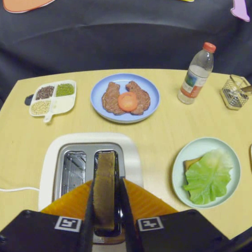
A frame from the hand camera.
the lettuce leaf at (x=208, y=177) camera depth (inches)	9.4
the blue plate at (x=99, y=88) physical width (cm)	21.1
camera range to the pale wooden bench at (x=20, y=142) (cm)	37.1
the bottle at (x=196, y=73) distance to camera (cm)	32.3
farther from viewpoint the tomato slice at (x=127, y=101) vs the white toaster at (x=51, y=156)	tomato slice
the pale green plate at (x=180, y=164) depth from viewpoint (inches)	11.5
